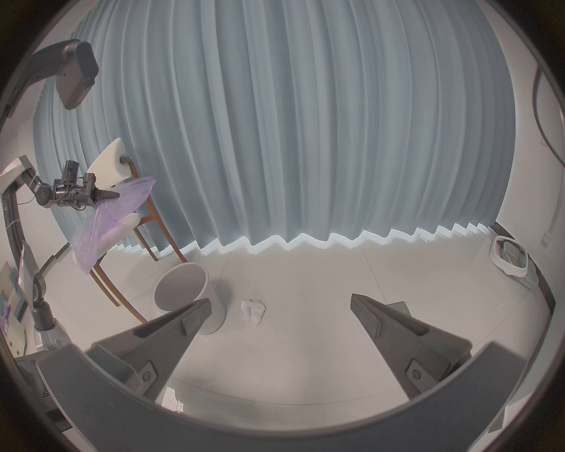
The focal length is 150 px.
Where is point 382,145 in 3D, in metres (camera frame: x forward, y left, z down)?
(0.593, -0.476, -0.381)

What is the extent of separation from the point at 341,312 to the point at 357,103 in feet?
2.84

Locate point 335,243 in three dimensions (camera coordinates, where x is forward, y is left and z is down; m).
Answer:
(0.905, -0.329, 0.102)

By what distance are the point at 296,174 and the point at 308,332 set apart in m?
0.69

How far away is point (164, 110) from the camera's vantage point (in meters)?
0.52

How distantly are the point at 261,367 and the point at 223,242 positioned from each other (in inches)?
27.87

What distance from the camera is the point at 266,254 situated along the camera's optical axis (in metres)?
0.89

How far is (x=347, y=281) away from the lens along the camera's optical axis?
0.67m

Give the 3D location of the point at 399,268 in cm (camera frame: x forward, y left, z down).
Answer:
(67.2, -62.0, 22.0)

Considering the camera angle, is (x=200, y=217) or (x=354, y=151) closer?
(x=354, y=151)

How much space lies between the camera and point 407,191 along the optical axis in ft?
2.28

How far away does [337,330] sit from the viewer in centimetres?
48.8

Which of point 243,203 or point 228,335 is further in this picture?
point 243,203

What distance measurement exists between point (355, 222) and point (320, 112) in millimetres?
584

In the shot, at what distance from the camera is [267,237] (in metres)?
0.96

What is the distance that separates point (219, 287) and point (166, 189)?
2.198 ft

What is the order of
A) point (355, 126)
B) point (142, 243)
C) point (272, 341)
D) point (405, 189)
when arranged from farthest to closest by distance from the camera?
point (142, 243) > point (405, 189) > point (355, 126) > point (272, 341)

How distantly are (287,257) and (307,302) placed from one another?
11.65 inches

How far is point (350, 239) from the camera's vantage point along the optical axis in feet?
2.98

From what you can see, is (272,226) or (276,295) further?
(272,226)

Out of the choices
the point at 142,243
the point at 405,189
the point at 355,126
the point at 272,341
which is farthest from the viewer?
the point at 142,243

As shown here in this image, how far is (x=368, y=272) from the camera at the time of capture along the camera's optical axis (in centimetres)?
68.9

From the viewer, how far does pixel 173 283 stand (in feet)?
1.67
